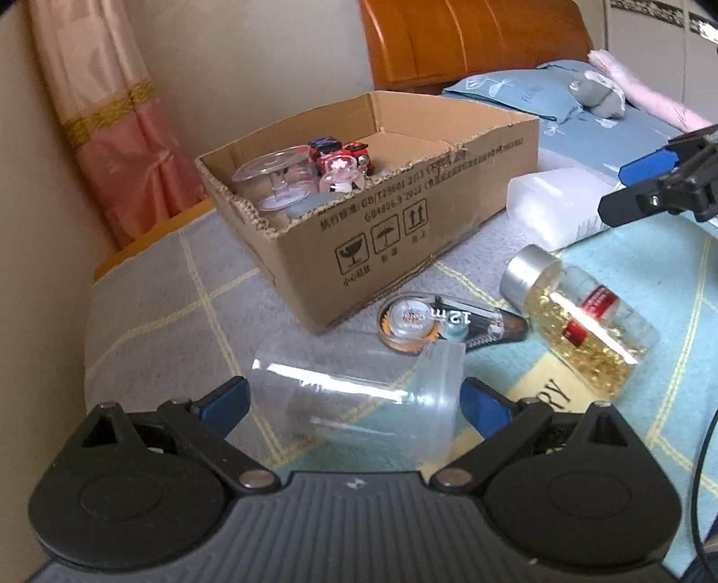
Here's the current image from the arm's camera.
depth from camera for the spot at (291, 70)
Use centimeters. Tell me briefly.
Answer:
Relative to the camera, the spot at (291, 70) sits at a depth of 89.8 cm.
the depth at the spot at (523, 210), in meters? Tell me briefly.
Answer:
Seen from the camera, the spot at (523, 210) lies at a depth of 0.237 m.
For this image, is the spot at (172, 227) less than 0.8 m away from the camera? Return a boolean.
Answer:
True
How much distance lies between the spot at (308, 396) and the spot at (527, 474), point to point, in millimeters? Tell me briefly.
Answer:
Taking depth into account, the spot at (308, 396) and the spot at (527, 474) are 95 mm apart.
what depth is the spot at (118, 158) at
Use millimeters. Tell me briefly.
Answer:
The camera is separated from the spot at (118, 158) by 519 mm.
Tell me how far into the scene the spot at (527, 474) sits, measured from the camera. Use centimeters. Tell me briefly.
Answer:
The z-distance from the camera to the spot at (527, 474) is 5.6 cm.
